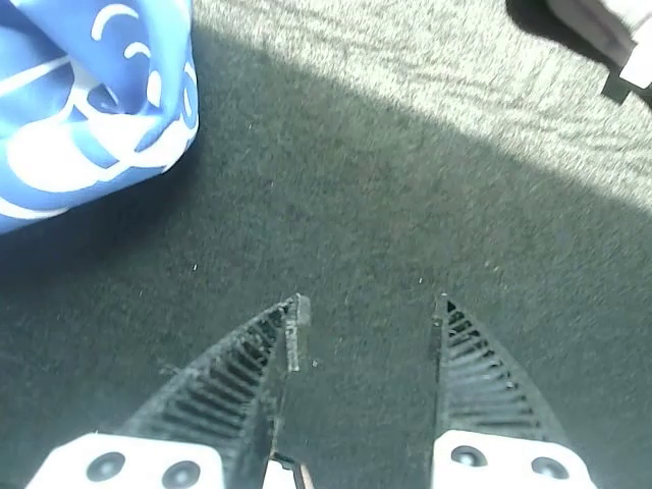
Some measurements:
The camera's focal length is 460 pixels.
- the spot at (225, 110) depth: 215 mm
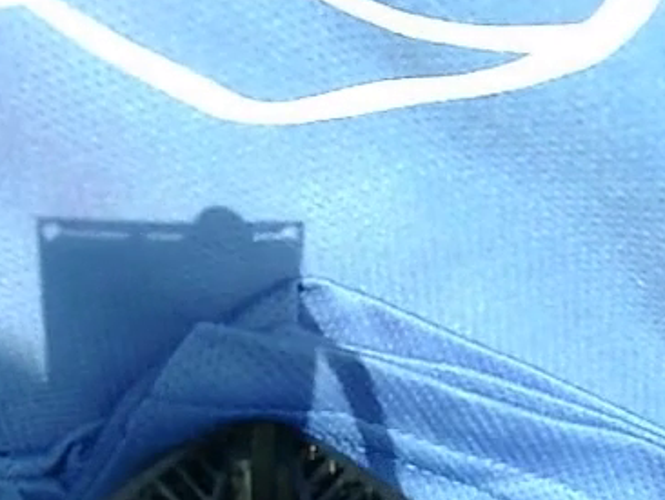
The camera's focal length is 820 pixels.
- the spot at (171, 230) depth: 124 mm
